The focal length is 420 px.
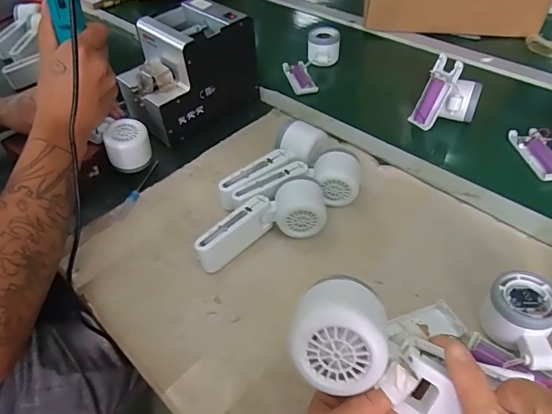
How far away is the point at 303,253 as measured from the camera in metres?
0.494

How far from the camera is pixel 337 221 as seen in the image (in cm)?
52.5

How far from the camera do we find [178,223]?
1.730ft

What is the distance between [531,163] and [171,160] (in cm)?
50.8

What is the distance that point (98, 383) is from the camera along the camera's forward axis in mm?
566

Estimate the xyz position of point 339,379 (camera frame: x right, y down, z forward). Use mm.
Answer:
(37, 102, 249)

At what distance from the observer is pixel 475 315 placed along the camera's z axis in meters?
0.424

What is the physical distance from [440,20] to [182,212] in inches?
25.42

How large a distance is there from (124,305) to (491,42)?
822 millimetres

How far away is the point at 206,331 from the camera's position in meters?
0.423

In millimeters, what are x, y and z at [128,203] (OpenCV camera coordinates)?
(-195, -4, 556)

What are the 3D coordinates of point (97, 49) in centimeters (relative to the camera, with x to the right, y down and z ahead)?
(-20.1, -17.7, 47.5)

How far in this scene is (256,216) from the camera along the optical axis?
487mm

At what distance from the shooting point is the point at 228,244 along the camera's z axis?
473 millimetres

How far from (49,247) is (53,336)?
0.854 ft

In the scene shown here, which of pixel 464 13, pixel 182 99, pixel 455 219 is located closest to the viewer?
pixel 455 219

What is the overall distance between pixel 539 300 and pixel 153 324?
0.367m

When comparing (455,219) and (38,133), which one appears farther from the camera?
(455,219)

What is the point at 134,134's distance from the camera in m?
0.564

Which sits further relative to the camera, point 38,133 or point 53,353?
point 53,353

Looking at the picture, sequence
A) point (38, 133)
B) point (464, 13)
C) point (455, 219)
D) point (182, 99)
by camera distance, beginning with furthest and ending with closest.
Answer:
point (464, 13) → point (182, 99) → point (455, 219) → point (38, 133)

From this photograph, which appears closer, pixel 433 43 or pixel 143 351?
pixel 143 351

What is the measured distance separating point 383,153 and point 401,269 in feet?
0.639
